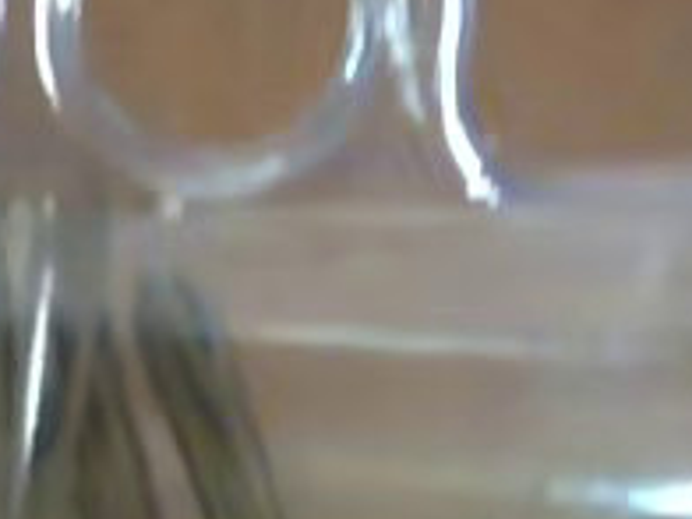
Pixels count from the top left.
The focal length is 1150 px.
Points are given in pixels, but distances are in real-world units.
[INFO] distance between the spot at 467,107 and the spot at 690,5: 0.053 m
[INFO] the spot at 478,12 z-depth: 0.255 m
[INFO] distance from camera to the spot at 319,22: 0.252 m
[INFO] the spot at 68,44 depth from viewpoint: 0.245 m
[INFO] viewer distance to the spot at 467,107: 0.249 m
